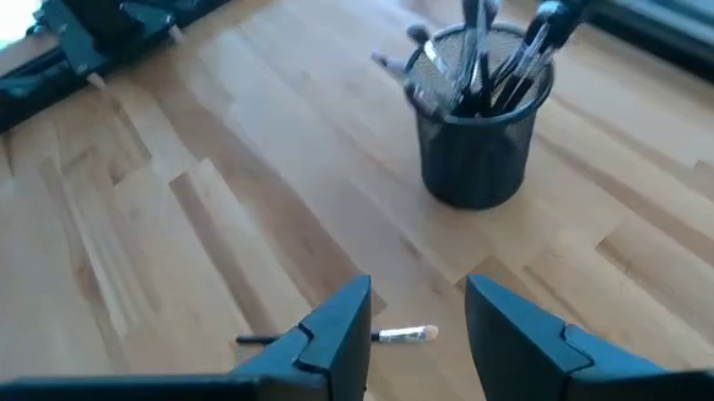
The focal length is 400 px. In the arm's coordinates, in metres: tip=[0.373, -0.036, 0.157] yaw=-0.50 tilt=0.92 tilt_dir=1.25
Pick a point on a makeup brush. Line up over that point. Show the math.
Makeup brush: at (416, 335)
Going straight down, the gripper lands at: (464, 386)
Offset right in the picture ≈ -0.028 m
Offset up in the picture ≈ 0.033 m
Picture right, in the arm's axes = (cos(yaw), sin(yaw)) = (cos(-0.50), sin(-0.50)) = (0.878, -0.479)
Picture up, in the arm's axes = (-sin(yaw), cos(yaw)) = (0.479, 0.878)
Move = offset right × picture right + offset up × picture up = -0.028 × (0.878, -0.479) + 0.033 × (0.479, 0.878) = (-0.009, 0.042) m
Goal = tip + move = (0.373, -0.036) + (-0.009, 0.042) = (0.364, 0.006) m
Length of the move = √((-0.009)² + 0.042²) = 0.043 m
Lined up to begin with (within 0.02 m)? 0.043 ≥ 0.02, so no
